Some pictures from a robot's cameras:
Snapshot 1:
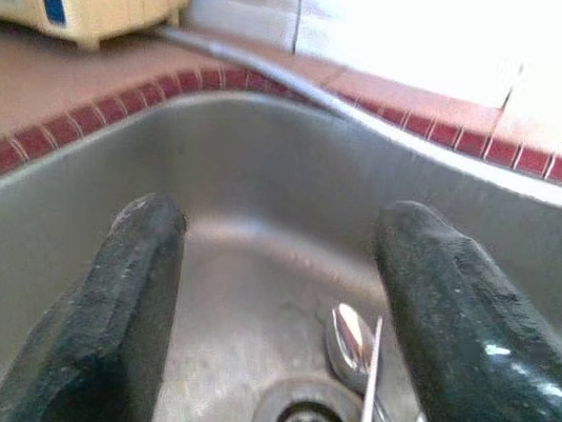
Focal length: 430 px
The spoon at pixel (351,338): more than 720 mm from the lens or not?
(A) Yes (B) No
B
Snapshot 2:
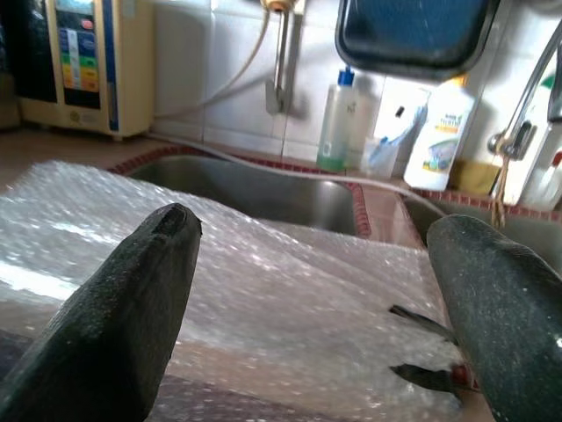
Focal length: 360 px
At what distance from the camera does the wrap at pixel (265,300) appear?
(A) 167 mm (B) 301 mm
B
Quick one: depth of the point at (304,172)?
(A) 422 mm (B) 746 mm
B
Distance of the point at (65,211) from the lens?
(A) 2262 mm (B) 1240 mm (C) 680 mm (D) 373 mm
D
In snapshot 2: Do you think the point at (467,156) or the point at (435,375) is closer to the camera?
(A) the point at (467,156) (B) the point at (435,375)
B
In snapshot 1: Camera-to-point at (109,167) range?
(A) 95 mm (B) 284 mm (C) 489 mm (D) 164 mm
B
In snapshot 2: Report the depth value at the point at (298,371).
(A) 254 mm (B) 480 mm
A
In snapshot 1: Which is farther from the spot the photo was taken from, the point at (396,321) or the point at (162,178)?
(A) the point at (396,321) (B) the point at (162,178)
B
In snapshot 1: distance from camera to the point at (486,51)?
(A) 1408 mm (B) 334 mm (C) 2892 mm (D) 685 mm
B
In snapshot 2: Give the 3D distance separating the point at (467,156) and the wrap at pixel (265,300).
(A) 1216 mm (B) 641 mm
B
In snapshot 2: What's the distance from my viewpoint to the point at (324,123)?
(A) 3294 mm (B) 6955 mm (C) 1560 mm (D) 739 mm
D
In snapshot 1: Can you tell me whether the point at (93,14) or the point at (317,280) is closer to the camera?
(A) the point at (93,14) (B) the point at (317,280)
A
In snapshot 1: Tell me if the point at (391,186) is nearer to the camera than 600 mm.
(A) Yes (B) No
A
